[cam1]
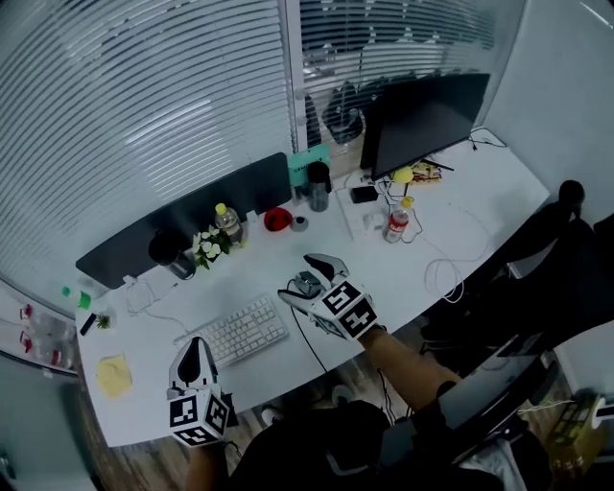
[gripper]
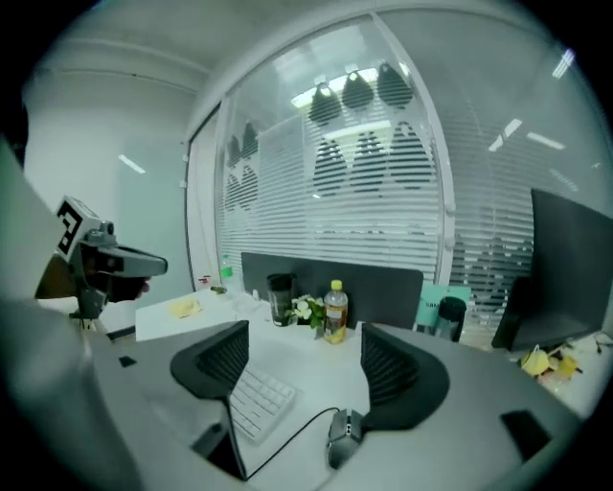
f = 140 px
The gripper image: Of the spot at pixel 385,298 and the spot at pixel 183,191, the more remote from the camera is the spot at pixel 183,191.
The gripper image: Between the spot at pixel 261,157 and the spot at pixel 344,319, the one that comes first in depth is the spot at pixel 344,319.
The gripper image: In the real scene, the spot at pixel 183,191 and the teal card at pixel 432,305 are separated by 2178 mm, point to point.
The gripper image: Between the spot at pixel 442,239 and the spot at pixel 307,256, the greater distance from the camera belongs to the spot at pixel 307,256.
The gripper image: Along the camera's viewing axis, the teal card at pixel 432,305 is 322 mm out.
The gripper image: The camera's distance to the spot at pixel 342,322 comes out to 398 mm.
